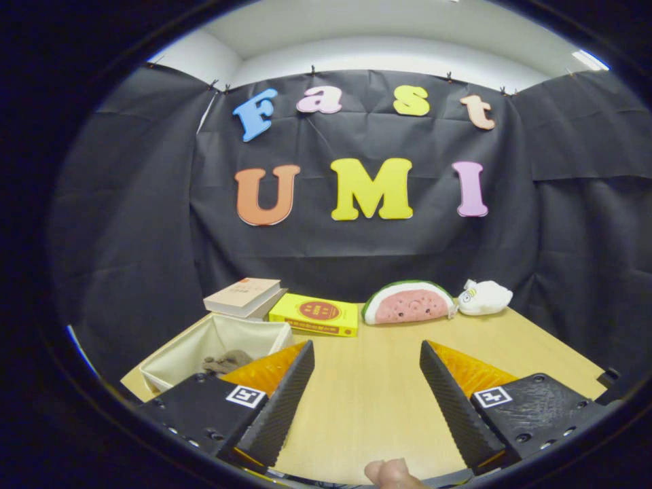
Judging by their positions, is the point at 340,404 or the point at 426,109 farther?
the point at 426,109

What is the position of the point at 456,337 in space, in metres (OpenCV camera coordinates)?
(0.359, 0.312, 0.492)

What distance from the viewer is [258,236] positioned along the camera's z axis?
3.374 feet

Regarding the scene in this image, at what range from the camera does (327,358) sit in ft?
1.527

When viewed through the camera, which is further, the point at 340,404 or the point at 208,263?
the point at 208,263

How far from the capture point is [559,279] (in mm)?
585

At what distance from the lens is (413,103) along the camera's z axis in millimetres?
859

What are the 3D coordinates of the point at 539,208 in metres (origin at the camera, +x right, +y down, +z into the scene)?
(1.117, -0.238, 0.732)

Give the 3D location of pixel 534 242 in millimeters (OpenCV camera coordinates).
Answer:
(1078, -17, 762)

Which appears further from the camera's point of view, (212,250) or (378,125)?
(212,250)

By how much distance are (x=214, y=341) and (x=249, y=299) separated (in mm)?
246

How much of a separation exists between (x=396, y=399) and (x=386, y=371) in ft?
0.337

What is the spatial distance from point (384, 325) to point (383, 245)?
42.6cm

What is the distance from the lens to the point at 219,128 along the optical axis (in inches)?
41.79

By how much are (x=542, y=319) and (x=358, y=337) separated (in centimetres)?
105.8

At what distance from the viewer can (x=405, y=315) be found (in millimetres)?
610

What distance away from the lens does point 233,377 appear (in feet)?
0.279

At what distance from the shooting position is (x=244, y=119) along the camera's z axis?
41.28 inches

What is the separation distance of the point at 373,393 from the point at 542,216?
4.041 feet

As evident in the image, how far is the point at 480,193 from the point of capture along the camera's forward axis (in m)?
0.832

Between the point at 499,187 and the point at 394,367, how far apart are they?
1074 millimetres
